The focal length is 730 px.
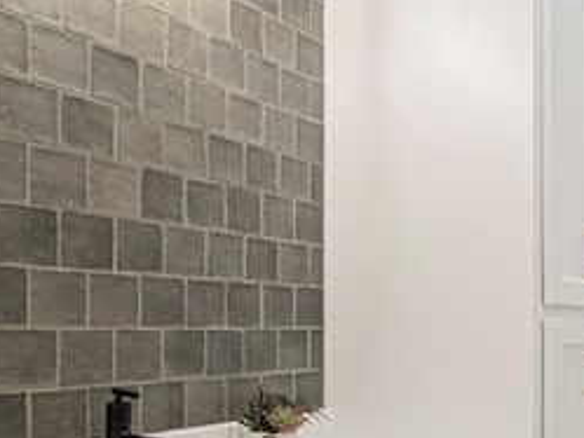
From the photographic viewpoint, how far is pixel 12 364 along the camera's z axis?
1.22 meters

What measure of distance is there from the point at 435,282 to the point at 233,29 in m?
0.66

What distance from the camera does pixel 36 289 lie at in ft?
4.12

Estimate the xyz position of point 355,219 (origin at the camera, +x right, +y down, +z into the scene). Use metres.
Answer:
(0.15, 0.00, 1.71)

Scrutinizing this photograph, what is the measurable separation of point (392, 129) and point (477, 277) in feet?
1.33

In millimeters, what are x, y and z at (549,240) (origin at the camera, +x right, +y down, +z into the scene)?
(515, 39, 1405)

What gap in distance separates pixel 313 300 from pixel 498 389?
511mm

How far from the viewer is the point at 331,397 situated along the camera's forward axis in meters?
1.70

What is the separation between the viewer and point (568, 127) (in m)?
1.52

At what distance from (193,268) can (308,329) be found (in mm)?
353

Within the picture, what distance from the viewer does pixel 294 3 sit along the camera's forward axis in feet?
5.79

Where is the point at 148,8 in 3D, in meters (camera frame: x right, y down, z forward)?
(-0.24, -0.37, 1.47)

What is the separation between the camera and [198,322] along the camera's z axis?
1473mm

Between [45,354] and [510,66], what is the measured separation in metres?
1.00

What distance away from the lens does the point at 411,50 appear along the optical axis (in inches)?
65.3

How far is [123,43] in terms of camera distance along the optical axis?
1424mm

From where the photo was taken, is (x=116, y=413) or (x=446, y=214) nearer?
(x=116, y=413)

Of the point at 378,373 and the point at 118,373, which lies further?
the point at 378,373

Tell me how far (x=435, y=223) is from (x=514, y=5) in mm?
462

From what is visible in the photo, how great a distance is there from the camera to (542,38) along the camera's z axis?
1447 mm
